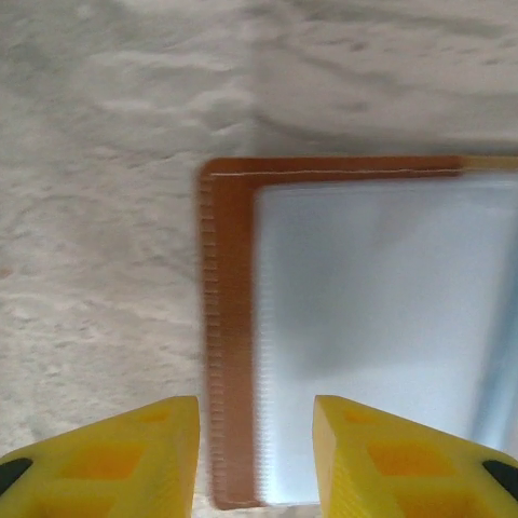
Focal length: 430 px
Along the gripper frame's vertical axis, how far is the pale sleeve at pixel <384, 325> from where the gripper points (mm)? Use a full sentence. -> On the wrist cam picture, the pale sleeve at pixel <384, 325> is away from where the fingers aim, vertically, by 7 millimetres up.
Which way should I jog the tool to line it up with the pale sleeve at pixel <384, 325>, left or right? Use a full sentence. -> Aligning the TCP with the pale sleeve at pixel <384, 325> requires a shift to the right.
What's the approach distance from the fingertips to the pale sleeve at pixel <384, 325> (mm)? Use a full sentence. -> Looking down the gripper's axis, the fingertips are behind the pale sleeve at pixel <384, 325> by 27 millimetres.
